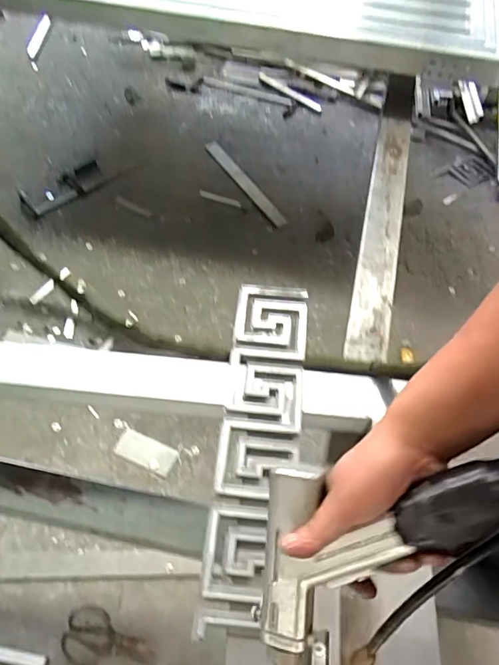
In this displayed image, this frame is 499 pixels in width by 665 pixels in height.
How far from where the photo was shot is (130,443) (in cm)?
127.1

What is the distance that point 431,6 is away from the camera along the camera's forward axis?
4.904ft

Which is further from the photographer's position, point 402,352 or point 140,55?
point 140,55

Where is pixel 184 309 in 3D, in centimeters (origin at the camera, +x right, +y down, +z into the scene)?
(-19.2, -6.8, 146.3)

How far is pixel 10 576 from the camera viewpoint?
1083 millimetres

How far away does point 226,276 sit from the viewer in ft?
4.973

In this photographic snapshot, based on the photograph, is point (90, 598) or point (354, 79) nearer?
point (90, 598)

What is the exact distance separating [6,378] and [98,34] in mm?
1815

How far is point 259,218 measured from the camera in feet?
5.647

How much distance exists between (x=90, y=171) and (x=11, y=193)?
0.283 meters

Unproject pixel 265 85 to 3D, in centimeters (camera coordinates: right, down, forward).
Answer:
(7.2, -109.6, 219.3)

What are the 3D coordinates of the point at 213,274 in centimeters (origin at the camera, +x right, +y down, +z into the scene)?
(-11.1, -17.7, 152.0)

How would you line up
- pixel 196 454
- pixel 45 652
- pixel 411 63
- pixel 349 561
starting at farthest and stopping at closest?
pixel 411 63 → pixel 196 454 → pixel 45 652 → pixel 349 561

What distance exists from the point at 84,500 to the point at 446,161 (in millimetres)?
1874

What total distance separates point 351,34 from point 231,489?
124.5 cm

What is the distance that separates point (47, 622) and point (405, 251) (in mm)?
1389

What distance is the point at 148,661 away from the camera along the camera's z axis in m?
1.001

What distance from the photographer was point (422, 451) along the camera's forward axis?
0.355m

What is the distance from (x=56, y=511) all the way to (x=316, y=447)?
611mm

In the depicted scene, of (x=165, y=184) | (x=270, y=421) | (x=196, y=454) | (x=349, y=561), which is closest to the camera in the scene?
(x=349, y=561)

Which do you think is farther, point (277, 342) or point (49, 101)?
point (49, 101)

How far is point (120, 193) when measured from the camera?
5.736 ft

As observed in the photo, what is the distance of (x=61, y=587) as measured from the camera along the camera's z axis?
1.066m
